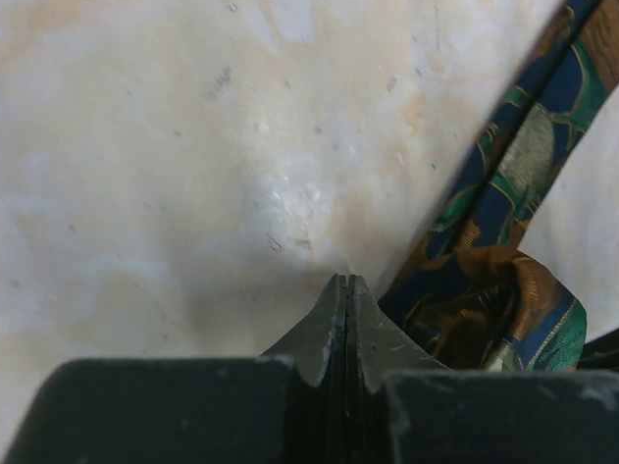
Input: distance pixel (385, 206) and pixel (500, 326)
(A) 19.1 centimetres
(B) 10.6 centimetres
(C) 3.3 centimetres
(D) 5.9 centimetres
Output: D
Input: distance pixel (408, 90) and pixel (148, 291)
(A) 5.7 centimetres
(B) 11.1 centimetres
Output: B
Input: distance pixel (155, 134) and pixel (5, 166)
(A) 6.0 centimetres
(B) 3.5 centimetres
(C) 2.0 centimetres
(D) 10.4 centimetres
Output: B
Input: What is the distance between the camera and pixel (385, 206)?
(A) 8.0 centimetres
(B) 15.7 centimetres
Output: B
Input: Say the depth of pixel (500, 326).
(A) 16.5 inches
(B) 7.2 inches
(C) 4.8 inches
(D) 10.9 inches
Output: C
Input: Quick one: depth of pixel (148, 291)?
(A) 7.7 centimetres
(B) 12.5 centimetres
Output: B
